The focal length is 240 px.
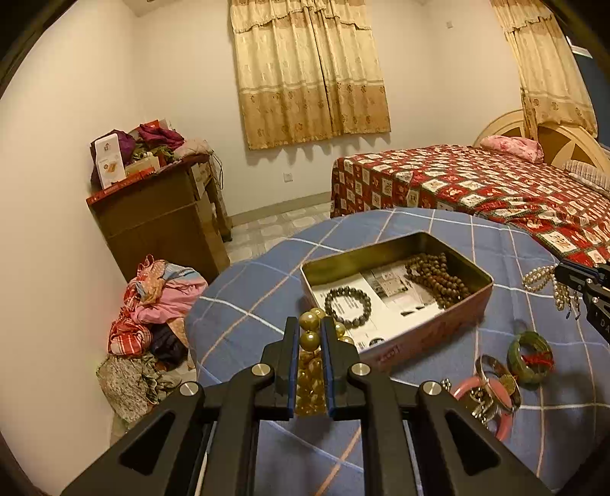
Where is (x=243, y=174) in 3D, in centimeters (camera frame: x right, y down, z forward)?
(-62.1, -85.9, 210.4)

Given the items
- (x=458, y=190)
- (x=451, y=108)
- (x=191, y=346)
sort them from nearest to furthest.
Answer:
(x=191, y=346)
(x=458, y=190)
(x=451, y=108)

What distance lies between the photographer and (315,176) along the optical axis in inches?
91.48

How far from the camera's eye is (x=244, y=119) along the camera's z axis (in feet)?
5.872

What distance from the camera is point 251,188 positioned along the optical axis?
86.65 inches

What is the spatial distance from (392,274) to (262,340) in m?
0.200

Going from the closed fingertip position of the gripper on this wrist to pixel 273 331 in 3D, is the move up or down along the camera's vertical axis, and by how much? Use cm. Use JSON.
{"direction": "down", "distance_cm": 4.4}

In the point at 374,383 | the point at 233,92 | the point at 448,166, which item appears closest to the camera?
the point at 374,383

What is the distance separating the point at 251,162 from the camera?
2067 millimetres

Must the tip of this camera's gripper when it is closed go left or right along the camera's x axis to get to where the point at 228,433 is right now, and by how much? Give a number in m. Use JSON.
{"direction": "left", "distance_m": 0.019}

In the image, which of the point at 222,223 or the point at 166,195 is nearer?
the point at 166,195

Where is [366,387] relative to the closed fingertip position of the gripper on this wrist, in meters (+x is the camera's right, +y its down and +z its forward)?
(0.019, 0.005, -0.065)

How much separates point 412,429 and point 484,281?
0.246 metres

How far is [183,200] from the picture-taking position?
98.3cm

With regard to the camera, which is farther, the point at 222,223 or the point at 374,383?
the point at 222,223

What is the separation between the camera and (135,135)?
1.044 meters

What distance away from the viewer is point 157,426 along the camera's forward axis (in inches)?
1.70

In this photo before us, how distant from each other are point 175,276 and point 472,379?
1.189 meters

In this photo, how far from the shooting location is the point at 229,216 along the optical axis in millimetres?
2265

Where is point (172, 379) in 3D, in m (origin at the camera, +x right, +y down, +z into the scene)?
(-0.596, 0.510, 0.815)

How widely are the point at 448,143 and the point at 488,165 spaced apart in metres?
1.930

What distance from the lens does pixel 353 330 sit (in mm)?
252

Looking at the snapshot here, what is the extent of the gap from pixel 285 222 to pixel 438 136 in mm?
2289

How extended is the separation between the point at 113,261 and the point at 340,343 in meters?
1.386

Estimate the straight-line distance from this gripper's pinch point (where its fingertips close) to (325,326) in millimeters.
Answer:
26

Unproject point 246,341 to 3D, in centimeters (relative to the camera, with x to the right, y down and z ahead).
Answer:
(-6.8, 8.9, 24.9)

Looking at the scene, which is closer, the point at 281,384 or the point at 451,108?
the point at 281,384
